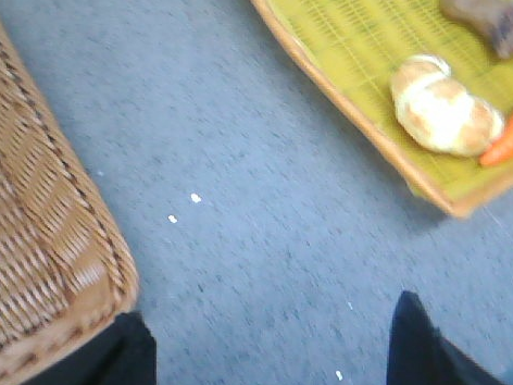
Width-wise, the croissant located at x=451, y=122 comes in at 0.05 m.
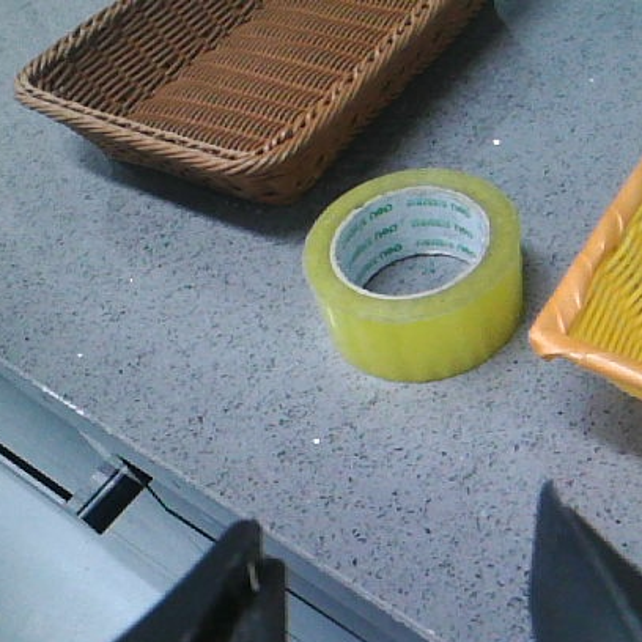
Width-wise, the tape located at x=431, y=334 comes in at 0.10 m.
